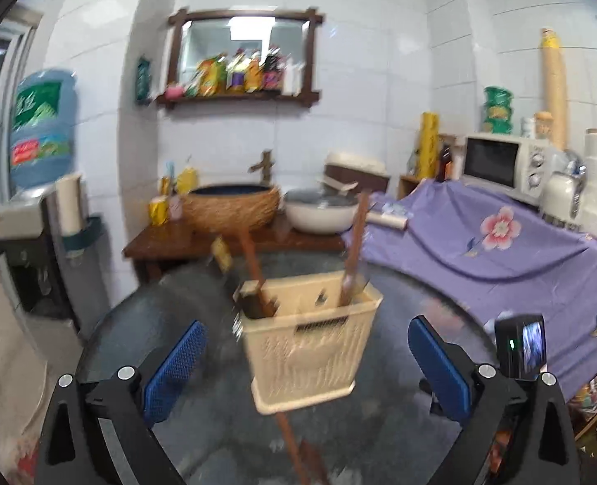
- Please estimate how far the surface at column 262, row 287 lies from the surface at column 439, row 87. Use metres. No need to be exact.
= 1.50
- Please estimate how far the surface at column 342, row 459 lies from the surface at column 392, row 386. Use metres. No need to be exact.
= 0.14
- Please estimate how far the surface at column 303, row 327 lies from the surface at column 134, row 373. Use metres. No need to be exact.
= 0.18
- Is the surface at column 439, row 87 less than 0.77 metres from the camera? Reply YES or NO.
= NO.
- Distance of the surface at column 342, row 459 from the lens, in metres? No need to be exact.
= 0.20
